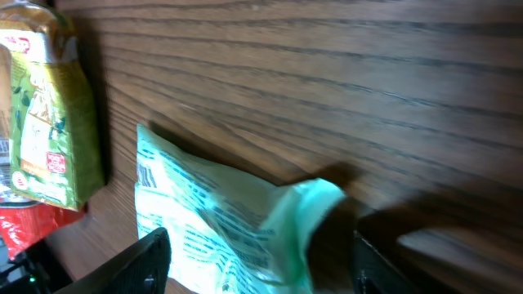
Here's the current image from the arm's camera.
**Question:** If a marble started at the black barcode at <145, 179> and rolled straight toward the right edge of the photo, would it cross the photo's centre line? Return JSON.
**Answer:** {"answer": "yes"}

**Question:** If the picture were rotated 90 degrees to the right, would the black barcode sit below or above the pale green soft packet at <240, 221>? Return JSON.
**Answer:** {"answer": "above"}

